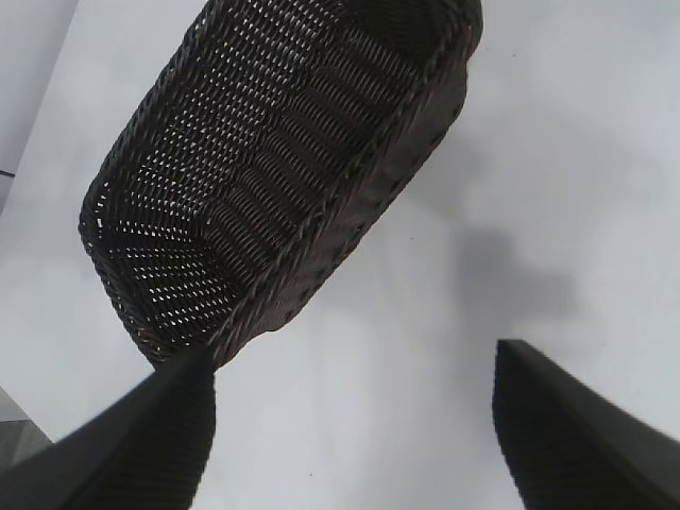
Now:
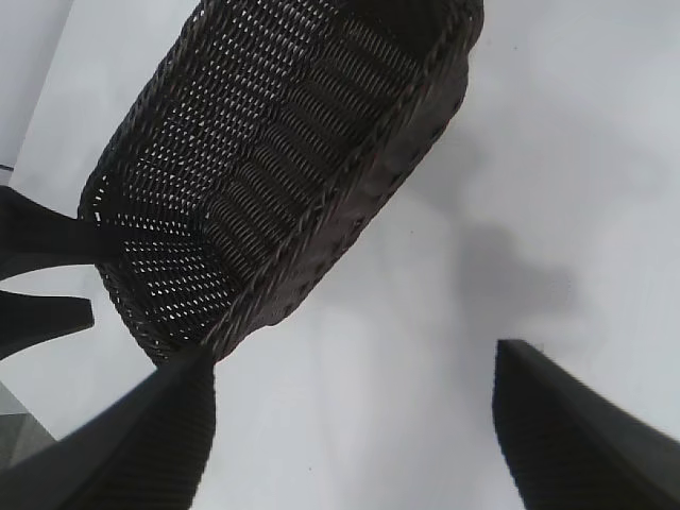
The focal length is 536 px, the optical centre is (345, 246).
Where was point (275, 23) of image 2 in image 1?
[276, 32]
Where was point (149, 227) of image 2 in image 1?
[150, 234]
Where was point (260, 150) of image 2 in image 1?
[261, 157]
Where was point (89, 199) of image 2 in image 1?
[91, 205]
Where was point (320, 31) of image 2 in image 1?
[320, 39]
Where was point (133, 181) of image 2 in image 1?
[134, 187]
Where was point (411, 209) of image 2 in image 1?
[411, 215]
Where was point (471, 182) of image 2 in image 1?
[470, 187]
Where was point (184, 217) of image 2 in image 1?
[185, 223]
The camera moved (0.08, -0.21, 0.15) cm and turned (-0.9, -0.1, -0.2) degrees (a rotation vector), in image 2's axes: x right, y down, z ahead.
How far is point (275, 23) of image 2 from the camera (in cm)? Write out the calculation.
Match in image 1: (276, 32)
Lens distortion: small
Without the rotation = (276, 32) rotated by (0.9, 0.1, 0.2) degrees = (277, 22)
Shift in x = 277 − 275 = 2 px, too small to triangulate
Depth ≈ 38.6 cm
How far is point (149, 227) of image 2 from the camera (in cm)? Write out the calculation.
Match in image 1: (150, 234)
Lens distortion: small
Without the rotation = (150, 234) rotated by (0.9, 0.1, 0.2) degrees = (151, 225)
Shift in x = 151 − 149 = 2 px, too small to triangulate
Depth ≈ 40.9 cm
